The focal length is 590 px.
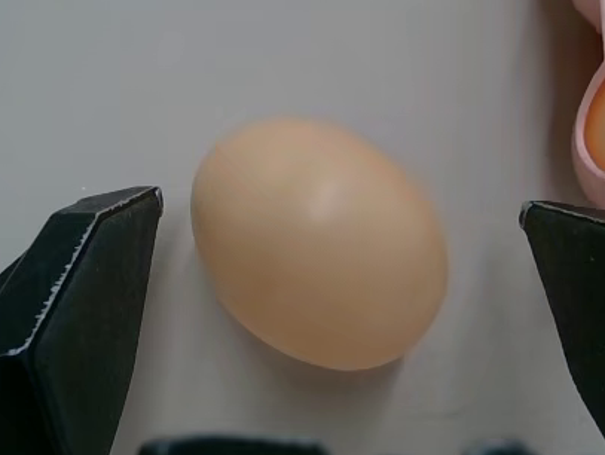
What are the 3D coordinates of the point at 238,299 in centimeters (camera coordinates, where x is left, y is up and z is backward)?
(1.0, -1.2, -9.8)

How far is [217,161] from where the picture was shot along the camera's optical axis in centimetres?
9.9

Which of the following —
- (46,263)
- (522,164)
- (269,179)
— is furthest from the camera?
(522,164)

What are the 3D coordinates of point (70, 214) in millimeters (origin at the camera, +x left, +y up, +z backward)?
(29, 2, -74)

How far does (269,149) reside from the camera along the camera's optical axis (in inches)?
3.81

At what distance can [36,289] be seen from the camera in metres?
0.06

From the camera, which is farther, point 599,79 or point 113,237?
point 599,79

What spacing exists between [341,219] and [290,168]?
0.01 m

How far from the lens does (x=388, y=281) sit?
9.5cm

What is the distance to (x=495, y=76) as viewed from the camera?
0.14m

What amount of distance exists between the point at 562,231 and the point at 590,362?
1.9 centimetres

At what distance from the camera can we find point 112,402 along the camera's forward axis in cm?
7.7

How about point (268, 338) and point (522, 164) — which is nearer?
point (268, 338)

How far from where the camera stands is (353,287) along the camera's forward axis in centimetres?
9.4

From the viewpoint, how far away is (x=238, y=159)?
0.318 ft

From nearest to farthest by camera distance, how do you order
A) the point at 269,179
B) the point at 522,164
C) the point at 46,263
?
the point at 46,263 → the point at 269,179 → the point at 522,164

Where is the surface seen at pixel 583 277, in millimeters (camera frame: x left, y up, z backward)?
(-39, -7, -83)

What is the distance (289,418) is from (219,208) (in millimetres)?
43

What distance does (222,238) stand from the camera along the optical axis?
0.10 metres

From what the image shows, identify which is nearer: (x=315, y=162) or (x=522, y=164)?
(x=315, y=162)

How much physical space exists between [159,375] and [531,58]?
115mm

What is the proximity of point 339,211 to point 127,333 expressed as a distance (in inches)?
1.44
